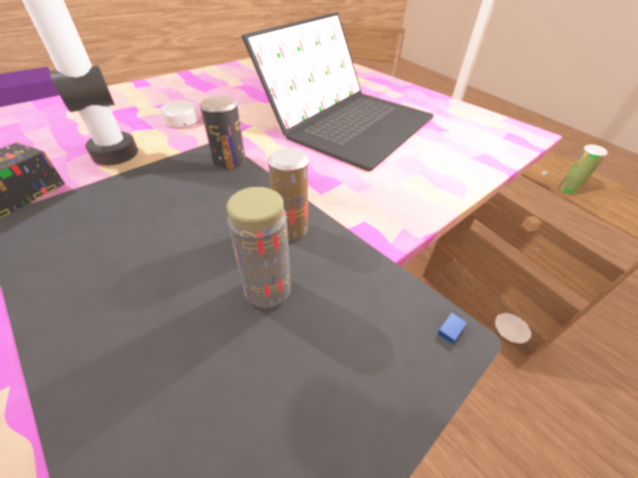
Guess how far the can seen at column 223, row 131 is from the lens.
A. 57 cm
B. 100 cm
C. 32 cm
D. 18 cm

A. 57 cm

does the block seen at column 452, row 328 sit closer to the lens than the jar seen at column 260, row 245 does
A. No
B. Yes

A. No

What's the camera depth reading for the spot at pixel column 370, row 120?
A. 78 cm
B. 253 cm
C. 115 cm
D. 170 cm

A. 78 cm

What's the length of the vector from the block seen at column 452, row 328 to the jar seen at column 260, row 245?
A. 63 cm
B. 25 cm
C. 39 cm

B. 25 cm

